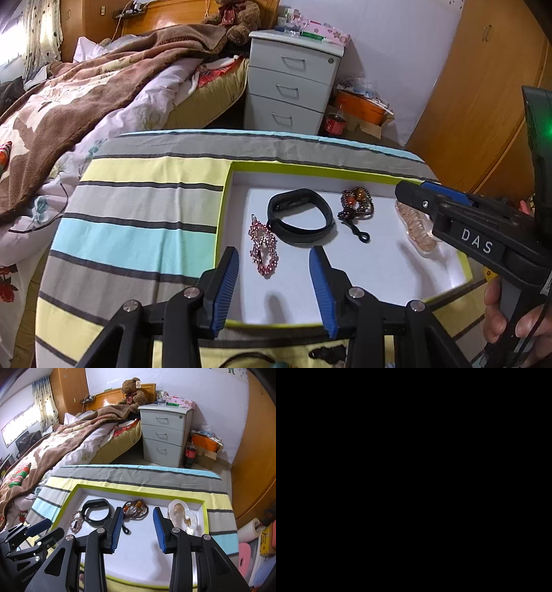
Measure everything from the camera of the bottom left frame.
Operator: Compare the depth of the black wristband at [97, 512] and the bed at [60, 440]. Which is farther? Format: JSON
Robot: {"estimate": "bed"}
Operator: Compare the depth of the cola bottle at [189, 454] and the pink rhinestone hair clip at [76, 521]. Which is farther? Format: JSON
Robot: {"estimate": "cola bottle"}
Operator: Compare the depth of the spot at [159, 413] and the spot at [111, 497]. Which is farther? Format: JSON
Robot: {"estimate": "spot at [159, 413]"}
Operator: Compare the depth of the spot at [130, 473] and the spot at [206, 441]. Which is farther? Format: JSON
Robot: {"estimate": "spot at [206, 441]"}
Operator: Compare the depth of the spot at [164, 527] and the spot at [91, 467]. Which is farther? Format: JSON
Robot: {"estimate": "spot at [91, 467]"}
Operator: how far away is the spot at [90, 432] from the camera in this shot
(Unit: mm) Format: JSON
Robot: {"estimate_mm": 631}
